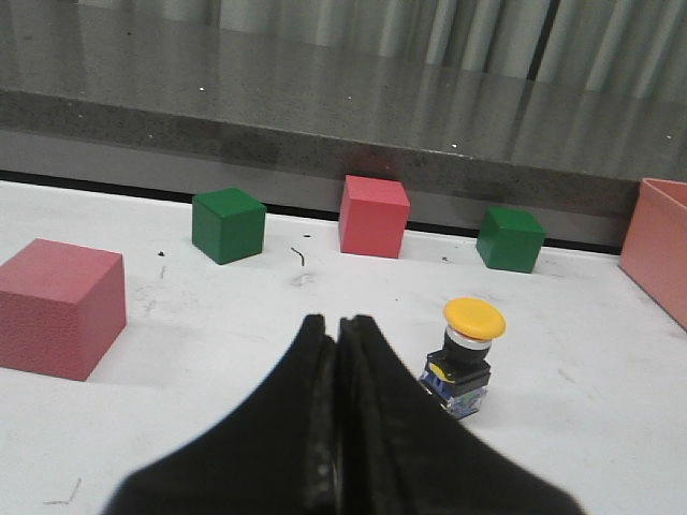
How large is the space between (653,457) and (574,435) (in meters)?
0.051

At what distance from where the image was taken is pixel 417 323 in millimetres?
440

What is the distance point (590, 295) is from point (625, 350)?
85mm

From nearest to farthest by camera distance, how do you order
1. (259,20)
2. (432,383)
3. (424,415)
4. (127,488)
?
1. (127,488)
2. (424,415)
3. (432,383)
4. (259,20)

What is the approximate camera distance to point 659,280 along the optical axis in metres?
0.532

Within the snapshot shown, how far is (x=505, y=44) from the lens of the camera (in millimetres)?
1153

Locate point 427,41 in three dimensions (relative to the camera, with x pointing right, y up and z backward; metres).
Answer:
(0.179, 0.413, -1.136)

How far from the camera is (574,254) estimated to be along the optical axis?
0.610 meters

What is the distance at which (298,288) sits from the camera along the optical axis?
1.503 ft

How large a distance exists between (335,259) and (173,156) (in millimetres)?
202

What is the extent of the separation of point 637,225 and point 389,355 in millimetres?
559

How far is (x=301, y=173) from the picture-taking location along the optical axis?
563 millimetres

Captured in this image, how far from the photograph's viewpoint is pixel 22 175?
1.820 feet

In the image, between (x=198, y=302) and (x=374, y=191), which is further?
(x=374, y=191)

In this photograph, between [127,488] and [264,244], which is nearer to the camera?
[127,488]

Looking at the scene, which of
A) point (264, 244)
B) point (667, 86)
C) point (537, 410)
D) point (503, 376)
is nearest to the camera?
point (537, 410)

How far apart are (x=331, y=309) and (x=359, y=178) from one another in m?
0.167

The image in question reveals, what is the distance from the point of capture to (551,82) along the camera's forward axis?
1.185 meters

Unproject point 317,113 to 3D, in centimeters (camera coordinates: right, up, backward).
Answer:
(-3.2, 14.1, -61.7)

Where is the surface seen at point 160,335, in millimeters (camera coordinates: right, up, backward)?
(-131, -72, -376)

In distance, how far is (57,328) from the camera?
30.9 cm

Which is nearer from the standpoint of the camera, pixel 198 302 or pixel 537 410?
pixel 537 410
